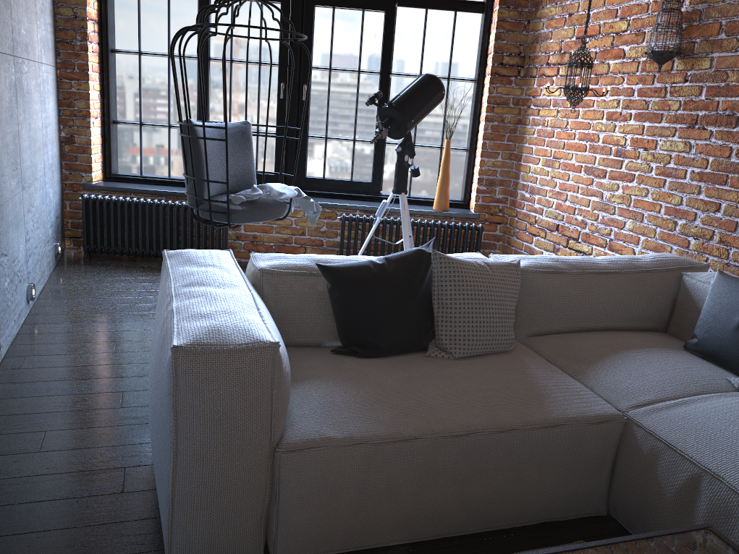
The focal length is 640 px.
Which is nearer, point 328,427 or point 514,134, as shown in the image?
point 328,427

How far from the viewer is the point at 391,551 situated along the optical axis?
72.6 inches

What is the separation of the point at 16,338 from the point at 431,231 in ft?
9.04

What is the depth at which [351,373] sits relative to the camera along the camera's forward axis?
2.07m

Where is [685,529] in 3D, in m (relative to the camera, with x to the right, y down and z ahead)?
(0.67, 0.54, 1.36)

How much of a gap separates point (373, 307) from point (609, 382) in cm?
85

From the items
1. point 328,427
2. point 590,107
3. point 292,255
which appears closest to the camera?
point 328,427

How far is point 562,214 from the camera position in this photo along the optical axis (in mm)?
4229

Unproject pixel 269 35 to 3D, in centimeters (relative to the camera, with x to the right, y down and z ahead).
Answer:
(-619, -1496, 3990)

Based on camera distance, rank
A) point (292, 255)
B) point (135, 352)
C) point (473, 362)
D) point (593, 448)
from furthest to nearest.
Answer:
point (135, 352) > point (292, 255) > point (473, 362) > point (593, 448)

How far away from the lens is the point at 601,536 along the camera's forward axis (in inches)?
78.2

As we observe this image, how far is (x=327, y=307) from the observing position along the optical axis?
233 cm

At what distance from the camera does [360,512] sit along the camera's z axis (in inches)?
69.4

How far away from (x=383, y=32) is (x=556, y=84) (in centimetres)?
138

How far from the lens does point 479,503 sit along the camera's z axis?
189cm

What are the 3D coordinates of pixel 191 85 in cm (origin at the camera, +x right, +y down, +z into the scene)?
(-1103, -1185, 3984)

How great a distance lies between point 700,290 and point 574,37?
6.89 ft

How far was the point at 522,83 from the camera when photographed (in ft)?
15.3

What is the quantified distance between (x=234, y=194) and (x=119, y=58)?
39680mm

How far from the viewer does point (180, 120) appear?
3.27 m

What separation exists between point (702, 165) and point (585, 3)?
146 centimetres

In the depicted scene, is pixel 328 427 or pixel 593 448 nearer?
pixel 328 427

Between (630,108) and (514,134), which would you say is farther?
(514,134)
